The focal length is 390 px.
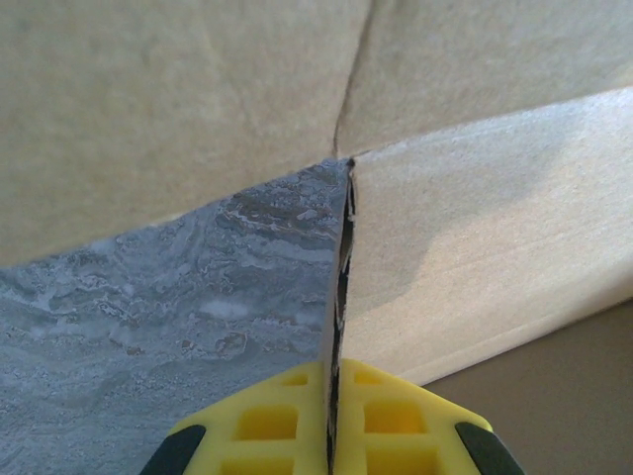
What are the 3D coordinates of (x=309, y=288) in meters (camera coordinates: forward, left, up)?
(0.284, 0.009, -0.037)

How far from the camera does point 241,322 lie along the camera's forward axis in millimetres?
270

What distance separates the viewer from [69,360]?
25.2 centimetres

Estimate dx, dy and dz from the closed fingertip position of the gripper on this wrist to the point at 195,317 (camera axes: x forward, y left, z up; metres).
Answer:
(0.177, 0.089, -0.020)

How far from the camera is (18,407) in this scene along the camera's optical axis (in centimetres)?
23.8

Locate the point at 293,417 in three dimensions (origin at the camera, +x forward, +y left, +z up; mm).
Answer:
(70, 5, -32)

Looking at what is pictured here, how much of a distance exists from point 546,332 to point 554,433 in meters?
0.060

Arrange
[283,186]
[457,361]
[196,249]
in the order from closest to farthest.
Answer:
[457,361]
[196,249]
[283,186]

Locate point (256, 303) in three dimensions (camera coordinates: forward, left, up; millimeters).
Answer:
(277, 46, -46)

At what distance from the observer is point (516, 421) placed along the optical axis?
236 millimetres

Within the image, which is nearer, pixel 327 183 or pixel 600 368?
pixel 600 368

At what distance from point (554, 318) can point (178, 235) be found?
0.261 m

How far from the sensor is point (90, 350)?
0.839ft

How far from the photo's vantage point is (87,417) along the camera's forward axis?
238mm

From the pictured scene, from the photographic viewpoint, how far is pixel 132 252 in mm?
290

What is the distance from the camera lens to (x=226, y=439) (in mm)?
59

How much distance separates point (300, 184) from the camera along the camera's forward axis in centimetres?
32.6

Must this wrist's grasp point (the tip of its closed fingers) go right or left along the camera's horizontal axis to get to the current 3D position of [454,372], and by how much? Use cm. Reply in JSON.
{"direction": "right", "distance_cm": 8.2}

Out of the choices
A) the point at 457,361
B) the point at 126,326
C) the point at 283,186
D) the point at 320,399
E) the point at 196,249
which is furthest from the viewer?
the point at 283,186

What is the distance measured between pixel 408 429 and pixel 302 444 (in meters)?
0.022

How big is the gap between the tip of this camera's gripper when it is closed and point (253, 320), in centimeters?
18.6

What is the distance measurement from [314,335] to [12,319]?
20.7 cm

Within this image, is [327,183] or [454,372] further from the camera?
[327,183]

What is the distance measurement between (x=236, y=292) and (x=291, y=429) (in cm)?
21.7

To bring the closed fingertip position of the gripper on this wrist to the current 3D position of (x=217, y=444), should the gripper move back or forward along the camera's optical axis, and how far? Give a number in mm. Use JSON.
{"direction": "back", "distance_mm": 35}

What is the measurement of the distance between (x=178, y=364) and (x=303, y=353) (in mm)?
83
